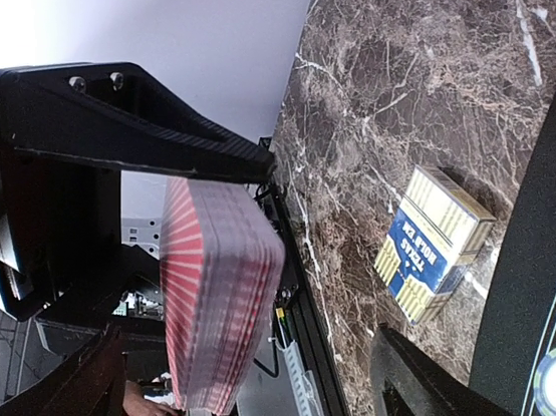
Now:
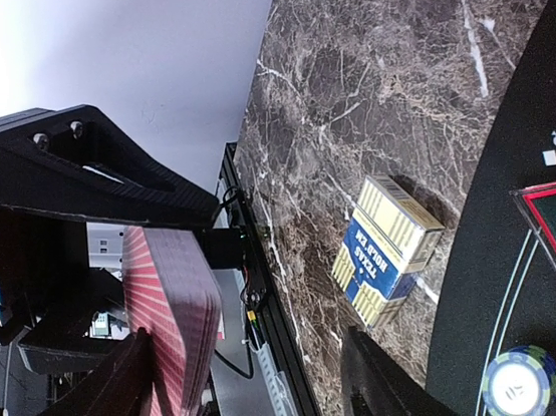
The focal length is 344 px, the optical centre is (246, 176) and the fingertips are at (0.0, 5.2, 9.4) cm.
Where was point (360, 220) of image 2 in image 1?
[408, 211]
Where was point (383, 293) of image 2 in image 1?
[431, 286]
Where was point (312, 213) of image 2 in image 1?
[352, 206]
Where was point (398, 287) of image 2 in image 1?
[447, 280]
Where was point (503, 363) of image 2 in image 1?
out of view
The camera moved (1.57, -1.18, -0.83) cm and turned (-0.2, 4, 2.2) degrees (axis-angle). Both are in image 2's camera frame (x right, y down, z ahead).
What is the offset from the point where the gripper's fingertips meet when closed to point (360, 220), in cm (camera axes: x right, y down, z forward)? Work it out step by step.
In image 1: (408, 211)
Lens distortion: too large to triangulate
Depth ≈ 23.4 cm
Right of the camera ≈ 8.1 cm
Down from the camera ≈ 3.1 cm
From the fingertips = (right, down, depth) − fingertips = (8.1, 3.1, 23.4) − (0.0, 5.2, 9.4) = (8.1, -2.1, 14.0) cm
Between the fingers? no
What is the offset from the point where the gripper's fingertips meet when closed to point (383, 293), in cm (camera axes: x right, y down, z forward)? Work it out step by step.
In image 1: (431, 286)
Lens distortion: too large to triangulate
Depth ≈ 20.5 cm
Right of the camera ≈ 9.0 cm
Down from the camera ≈ 7.7 cm
From the fingertips = (right, down, depth) − fingertips = (9.0, 7.7, 20.5) − (0.0, 5.2, 9.4) = (9.0, 2.5, 11.1) cm
Between the fingers? no
